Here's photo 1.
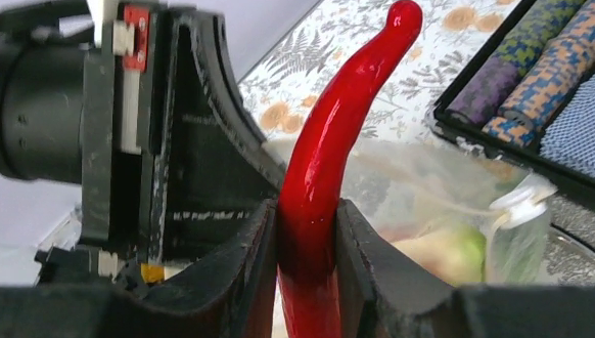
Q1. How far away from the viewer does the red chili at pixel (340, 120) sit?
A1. 12 centimetres

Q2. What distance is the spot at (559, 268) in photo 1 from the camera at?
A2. 33 centimetres

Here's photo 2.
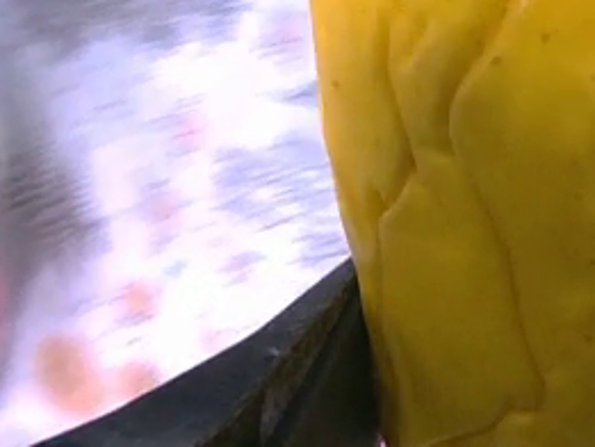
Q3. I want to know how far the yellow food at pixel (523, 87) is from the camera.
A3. 10 centimetres

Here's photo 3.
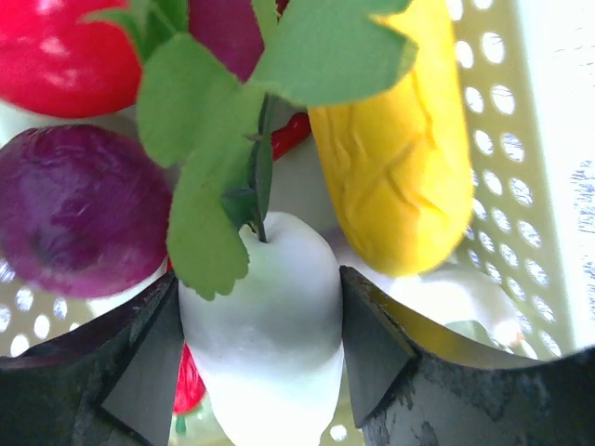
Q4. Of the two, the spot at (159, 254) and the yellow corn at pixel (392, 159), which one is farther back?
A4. The spot at (159, 254)

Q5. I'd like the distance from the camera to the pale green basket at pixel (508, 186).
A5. 14 centimetres

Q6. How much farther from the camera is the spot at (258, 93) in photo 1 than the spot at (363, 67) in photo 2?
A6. 54 centimetres

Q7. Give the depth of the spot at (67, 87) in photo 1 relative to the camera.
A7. 16 centimetres

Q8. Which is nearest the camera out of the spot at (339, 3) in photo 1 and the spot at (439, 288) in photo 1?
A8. The spot at (439, 288) in photo 1

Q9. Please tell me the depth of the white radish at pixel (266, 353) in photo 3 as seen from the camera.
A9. 12 centimetres

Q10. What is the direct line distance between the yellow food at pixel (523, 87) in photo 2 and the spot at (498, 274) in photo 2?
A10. 2 centimetres

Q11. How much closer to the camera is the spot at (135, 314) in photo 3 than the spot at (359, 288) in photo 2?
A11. 3 centimetres

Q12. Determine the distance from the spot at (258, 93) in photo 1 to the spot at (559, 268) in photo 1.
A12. 45 centimetres

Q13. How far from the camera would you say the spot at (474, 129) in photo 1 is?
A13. 38 centimetres

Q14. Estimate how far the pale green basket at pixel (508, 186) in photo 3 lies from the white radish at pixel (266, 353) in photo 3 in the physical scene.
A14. 10 centimetres

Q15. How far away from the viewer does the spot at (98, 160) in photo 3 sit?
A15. 14 centimetres

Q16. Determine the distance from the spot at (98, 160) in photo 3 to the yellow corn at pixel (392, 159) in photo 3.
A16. 10 centimetres

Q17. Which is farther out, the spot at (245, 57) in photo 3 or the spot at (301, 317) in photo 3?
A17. The spot at (245, 57) in photo 3

